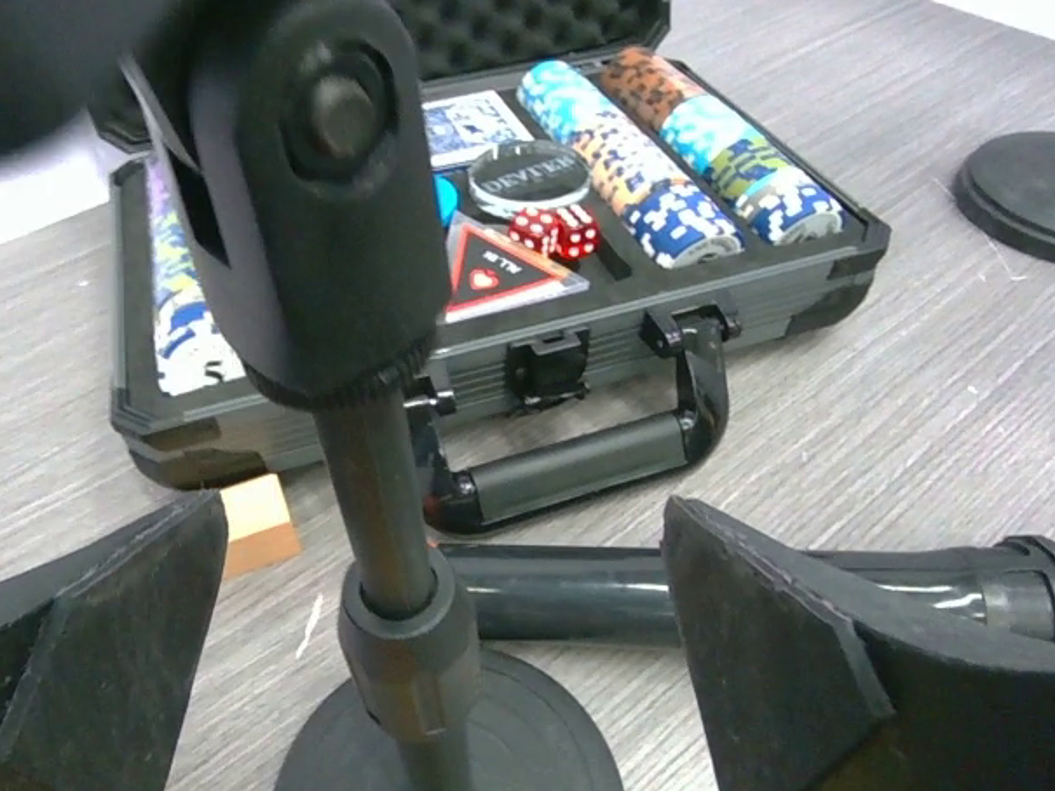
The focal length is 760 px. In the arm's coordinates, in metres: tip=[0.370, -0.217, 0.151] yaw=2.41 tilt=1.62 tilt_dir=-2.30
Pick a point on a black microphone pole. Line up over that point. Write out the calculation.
Black microphone pole: pixel (389, 506)
Going straight down, the gripper lands at: (469, 734)
Offset right in the image ≈ -0.003 m
Offset up in the image ≈ -0.028 m (measured parallel to the ground, though from here the point appears above the landing spot)
Image right, in the arm's axes = (cos(yaw), sin(yaw)) = (cos(2.41), sin(2.41)) = (-0.744, 0.668)
Image up, in the arm's axes = (-sin(yaw), cos(yaw)) = (-0.668, -0.744)
Move = offset right × image right + offset up × image up = -0.003 × (-0.744, 0.668) + (-0.028) × (-0.668, -0.744) = (0.021, 0.019) m
Target = tip + move = (0.370, -0.217) + (0.021, 0.019) = (0.391, -0.198) m
Length of the move = √(0.021² + 0.019²) = 0.028 m
Lined up to begin with (within 0.02 m)? 0.028 ≥ 0.02, so no
